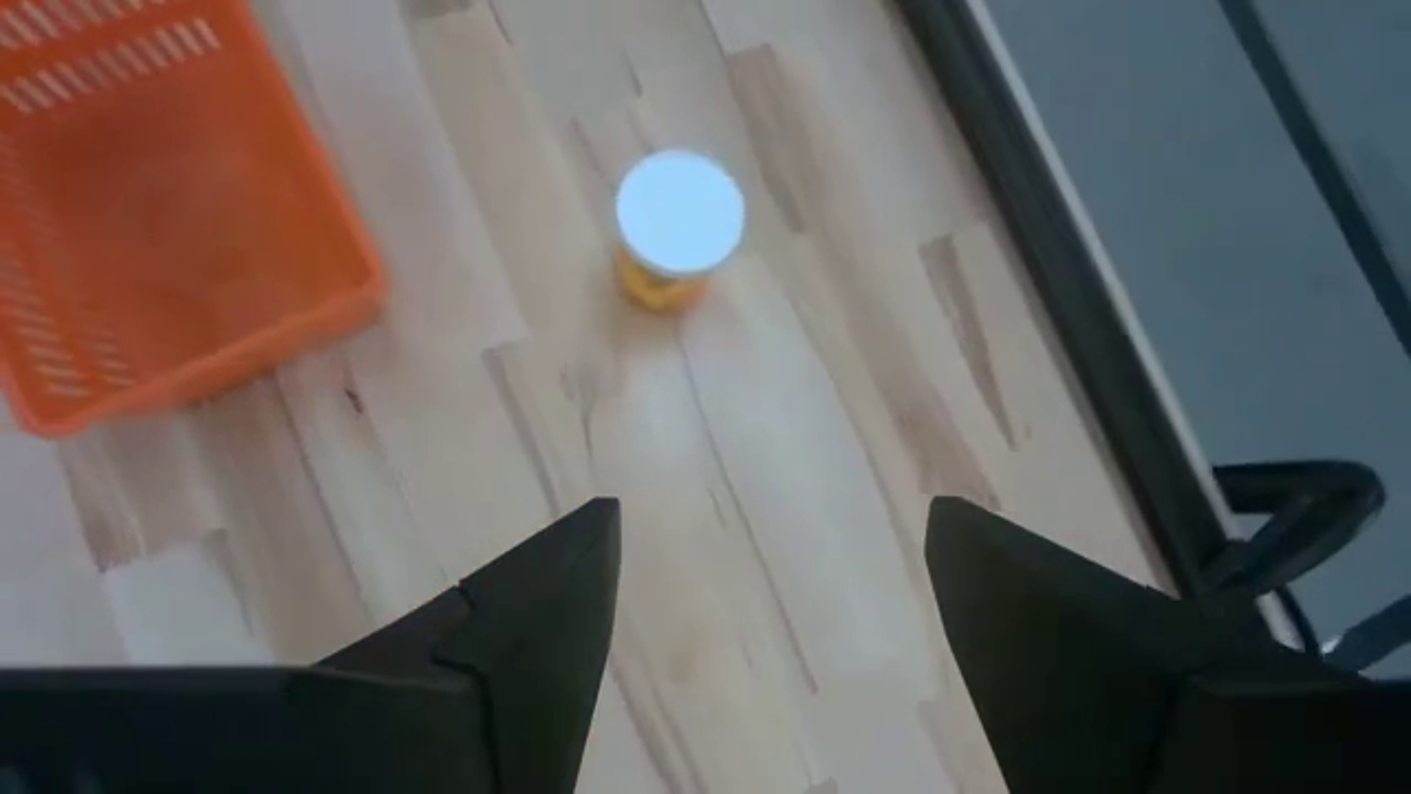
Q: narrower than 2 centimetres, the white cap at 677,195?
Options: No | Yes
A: No
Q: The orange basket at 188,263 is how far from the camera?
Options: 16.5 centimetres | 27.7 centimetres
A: 27.7 centimetres
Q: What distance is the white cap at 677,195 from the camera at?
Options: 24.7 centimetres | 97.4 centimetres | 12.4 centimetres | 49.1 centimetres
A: 24.7 centimetres
